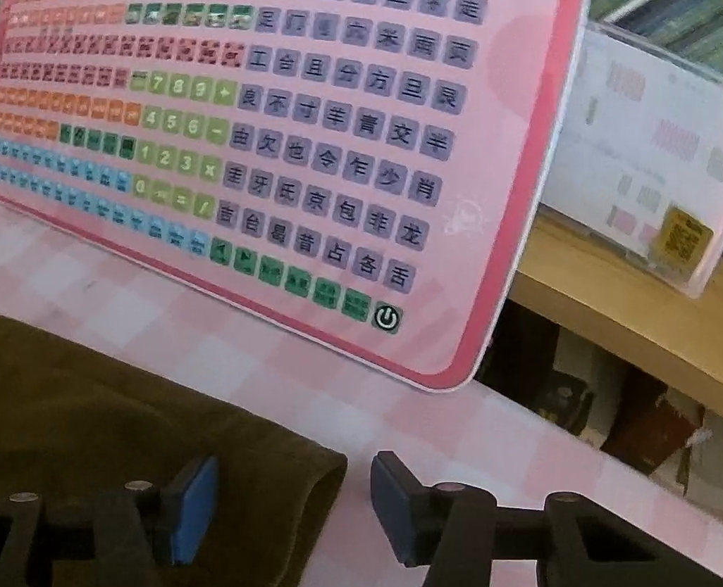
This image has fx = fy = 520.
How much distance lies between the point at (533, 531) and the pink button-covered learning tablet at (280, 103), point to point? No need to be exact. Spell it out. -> Sixteen centimetres.
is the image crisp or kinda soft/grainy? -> It's a bit soft and grainy, with fine detail smeared.
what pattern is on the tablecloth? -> pink and white checks
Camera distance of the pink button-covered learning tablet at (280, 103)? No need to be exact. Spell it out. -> Eighteen centimetres.
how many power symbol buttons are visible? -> There is one power symbol button.
